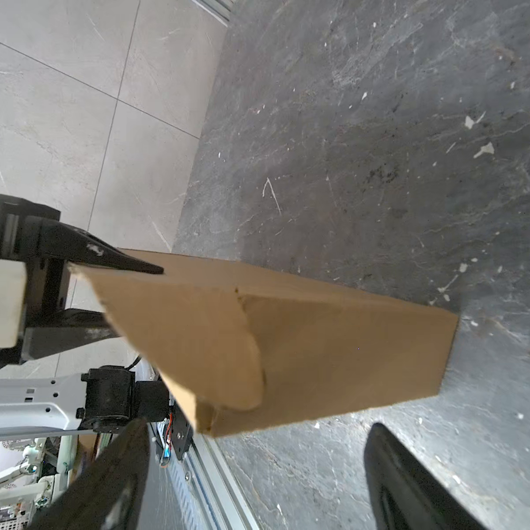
Q1. In this wrist-cam shot, should you move up or down to point straight at the brown box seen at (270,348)?
[a] up [b] down
A1. [a] up

Q2. Determine the axial distance between the fingertips and the brown box.
[a] 21 centimeters [b] 10 centimeters [c] 2 centimeters [d] 5 centimeters
A2. [c] 2 centimeters

